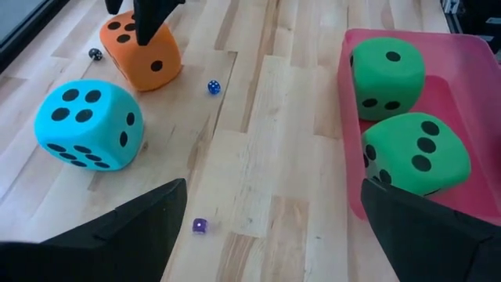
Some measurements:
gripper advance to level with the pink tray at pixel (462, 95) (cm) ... 26.6
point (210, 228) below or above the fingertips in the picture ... below
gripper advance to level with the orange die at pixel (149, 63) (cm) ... 25.6
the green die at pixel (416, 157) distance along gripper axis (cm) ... 11.4
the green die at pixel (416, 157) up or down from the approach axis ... down
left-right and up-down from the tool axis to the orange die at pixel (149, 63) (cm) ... left by 14.9; up by 4.0
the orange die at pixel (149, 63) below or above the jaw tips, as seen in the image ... above
